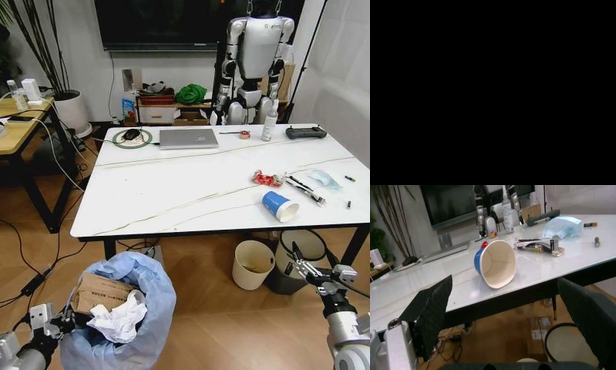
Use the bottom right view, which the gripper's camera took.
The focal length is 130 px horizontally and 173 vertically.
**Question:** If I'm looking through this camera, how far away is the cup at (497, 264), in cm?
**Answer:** 36.1

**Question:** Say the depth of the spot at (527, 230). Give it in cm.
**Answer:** 74.3

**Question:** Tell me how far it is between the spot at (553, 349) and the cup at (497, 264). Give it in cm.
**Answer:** 50.5

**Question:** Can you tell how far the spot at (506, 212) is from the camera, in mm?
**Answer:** 783

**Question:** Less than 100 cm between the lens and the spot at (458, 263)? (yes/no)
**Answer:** Yes

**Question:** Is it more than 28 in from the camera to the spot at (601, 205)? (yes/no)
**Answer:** Yes

